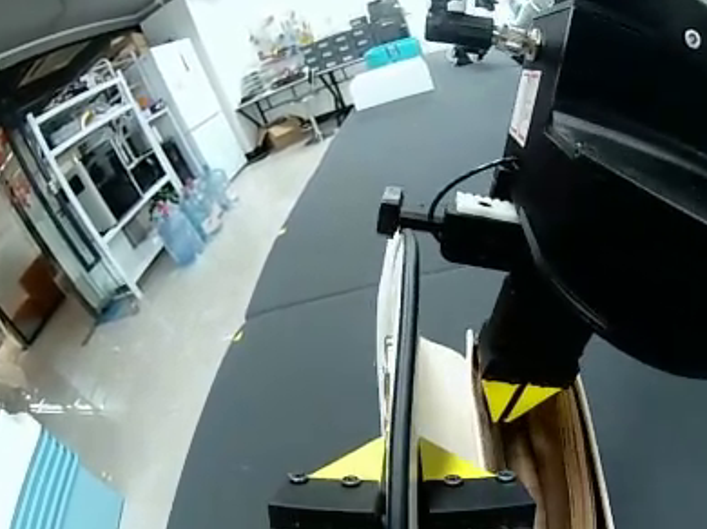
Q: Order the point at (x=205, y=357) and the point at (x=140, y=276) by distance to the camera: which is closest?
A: point at (x=205, y=357)
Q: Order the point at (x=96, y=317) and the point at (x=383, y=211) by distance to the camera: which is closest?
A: point at (x=383, y=211)
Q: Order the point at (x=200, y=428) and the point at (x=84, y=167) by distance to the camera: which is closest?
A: point at (x=200, y=428)
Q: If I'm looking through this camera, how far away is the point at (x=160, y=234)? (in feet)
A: 10.1
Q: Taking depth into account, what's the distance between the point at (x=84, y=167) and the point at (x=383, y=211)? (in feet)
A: 12.4
